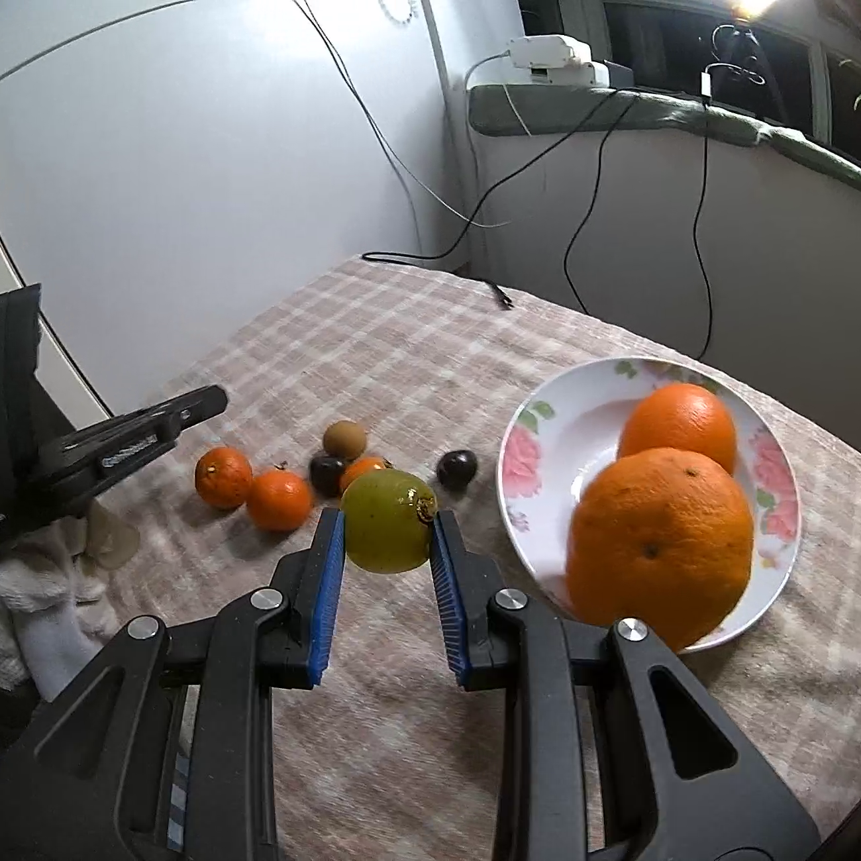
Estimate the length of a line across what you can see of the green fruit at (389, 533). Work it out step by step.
Physical span: about 3.2 cm
Opposite edges: (389, 469), (389, 573)
Apparent span = 573 - 469 = 104 px
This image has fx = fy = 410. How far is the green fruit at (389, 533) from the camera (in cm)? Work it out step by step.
Distance from the camera = focal length * physical span / apparent span = 410 * 3.2 / 104 = 12.6 cm
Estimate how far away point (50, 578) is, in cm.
13.8
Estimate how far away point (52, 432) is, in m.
0.327
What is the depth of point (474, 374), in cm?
29.4
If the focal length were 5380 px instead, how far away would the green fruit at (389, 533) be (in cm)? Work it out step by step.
Distance from the camera = focal length * physical span / apparent span = 5380 * 3.2 / 104 = 165.5 cm
